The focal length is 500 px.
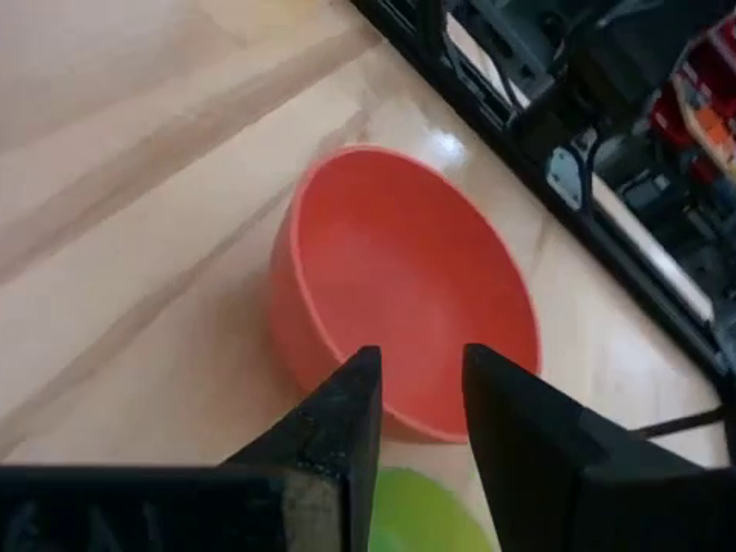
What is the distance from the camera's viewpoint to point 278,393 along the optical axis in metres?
0.236

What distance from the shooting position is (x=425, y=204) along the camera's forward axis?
282mm

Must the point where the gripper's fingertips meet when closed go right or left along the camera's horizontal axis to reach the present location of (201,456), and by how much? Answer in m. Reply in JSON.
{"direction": "left", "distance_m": 0.078}

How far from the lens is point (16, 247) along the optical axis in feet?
0.649

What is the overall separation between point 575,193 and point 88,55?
0.450m

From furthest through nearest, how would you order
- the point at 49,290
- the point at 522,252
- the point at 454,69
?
the point at 454,69 → the point at 522,252 → the point at 49,290

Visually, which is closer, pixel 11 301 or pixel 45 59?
pixel 11 301

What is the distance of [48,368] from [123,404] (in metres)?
0.030

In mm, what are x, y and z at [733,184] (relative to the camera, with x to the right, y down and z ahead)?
(1797, -448, 2429)

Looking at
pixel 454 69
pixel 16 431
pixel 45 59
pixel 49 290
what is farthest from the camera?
pixel 454 69

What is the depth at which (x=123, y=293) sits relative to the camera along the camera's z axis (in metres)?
0.215

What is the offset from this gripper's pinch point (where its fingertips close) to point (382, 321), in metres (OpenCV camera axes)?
(-0.002, 0.006, 0.173)

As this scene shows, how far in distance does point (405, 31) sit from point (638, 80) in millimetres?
211

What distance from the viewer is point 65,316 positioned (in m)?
0.196

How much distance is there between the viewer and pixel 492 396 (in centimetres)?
8.5

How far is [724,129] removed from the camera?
2.652 m

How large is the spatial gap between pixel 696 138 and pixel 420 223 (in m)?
2.726

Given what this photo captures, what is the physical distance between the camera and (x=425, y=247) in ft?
0.962

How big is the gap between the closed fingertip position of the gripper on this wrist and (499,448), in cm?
3.0

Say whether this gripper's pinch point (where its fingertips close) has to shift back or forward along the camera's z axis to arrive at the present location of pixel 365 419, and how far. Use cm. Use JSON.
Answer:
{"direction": "back", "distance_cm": 3.6}

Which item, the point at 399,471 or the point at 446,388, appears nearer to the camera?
the point at 399,471

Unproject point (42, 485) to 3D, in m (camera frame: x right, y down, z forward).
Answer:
(-0.023, 0.015, 0.035)

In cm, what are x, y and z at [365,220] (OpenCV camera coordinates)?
(-0.1, -3.1, 27.9)

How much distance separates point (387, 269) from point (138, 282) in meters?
0.133

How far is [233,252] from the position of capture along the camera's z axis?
260 mm

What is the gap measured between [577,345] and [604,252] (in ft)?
0.504

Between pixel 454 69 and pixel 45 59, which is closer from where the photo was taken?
pixel 45 59
